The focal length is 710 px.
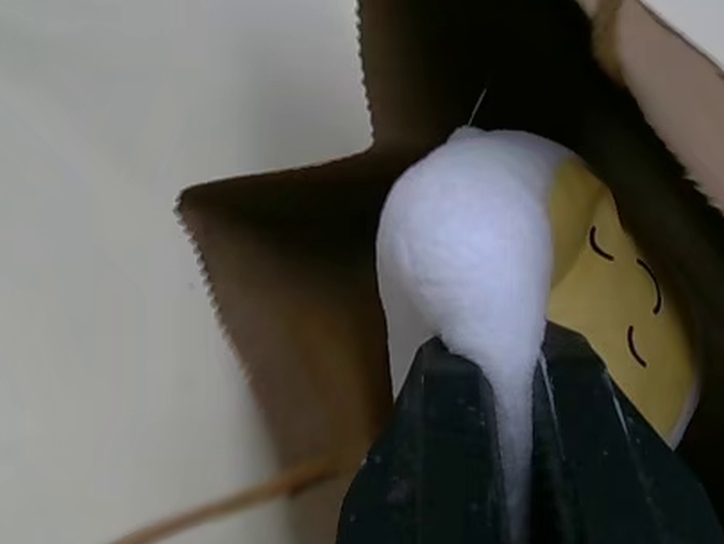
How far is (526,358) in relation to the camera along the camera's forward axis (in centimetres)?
7.7

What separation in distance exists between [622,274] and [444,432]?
0.070m

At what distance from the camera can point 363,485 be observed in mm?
65

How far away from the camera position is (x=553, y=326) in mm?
87

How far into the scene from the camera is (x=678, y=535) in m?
0.058

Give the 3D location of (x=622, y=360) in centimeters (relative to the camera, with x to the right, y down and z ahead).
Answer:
(4.4, 1.5, 11.6)

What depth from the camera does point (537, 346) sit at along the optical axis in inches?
3.13

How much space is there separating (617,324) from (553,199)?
1.20 inches

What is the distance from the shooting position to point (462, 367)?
7.7 centimetres

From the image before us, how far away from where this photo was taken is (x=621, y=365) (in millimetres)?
115

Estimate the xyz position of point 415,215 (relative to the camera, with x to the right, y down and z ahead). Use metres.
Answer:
(0.007, -0.007, 0.088)

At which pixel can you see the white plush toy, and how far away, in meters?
[481,242], 0.083 meters

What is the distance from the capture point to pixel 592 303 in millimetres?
115
